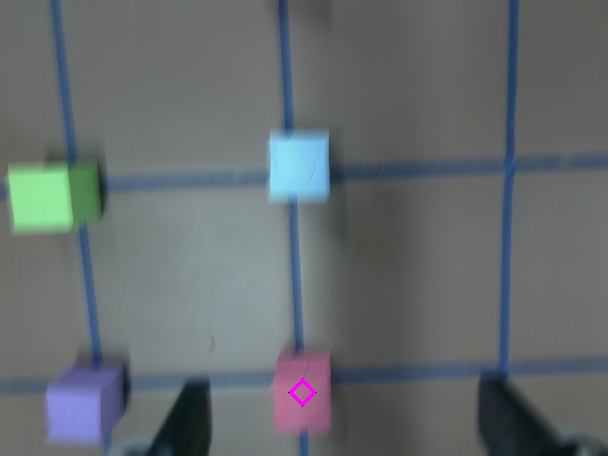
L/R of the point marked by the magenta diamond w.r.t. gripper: Left.
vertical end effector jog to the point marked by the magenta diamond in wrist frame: Down by 6.0 in.
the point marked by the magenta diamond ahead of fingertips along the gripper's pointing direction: 11.9 in.
